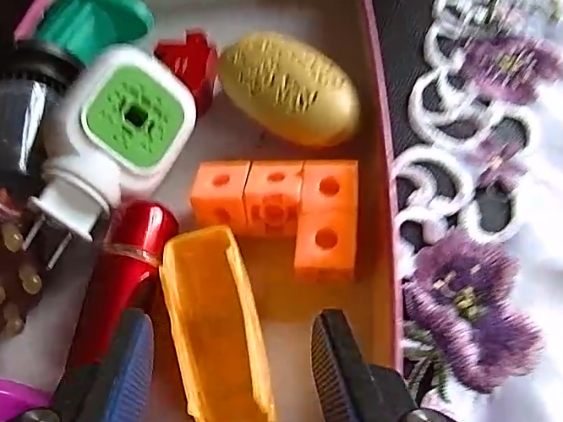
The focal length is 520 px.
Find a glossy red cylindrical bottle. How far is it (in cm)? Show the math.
Location: (122, 281)
Opposite edges: (91, 277), (152, 298)
Size in the image = √((152 − 91)² + (298 − 277)²) = 65 px
Actual size ≈ 2.3 cm
Distance = focal length × actual size ÷ size in the image = 520 × 2.3 ÷ 65 = 18.4 cm
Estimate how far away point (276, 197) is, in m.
0.180
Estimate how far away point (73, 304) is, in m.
0.194
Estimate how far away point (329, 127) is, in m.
0.192
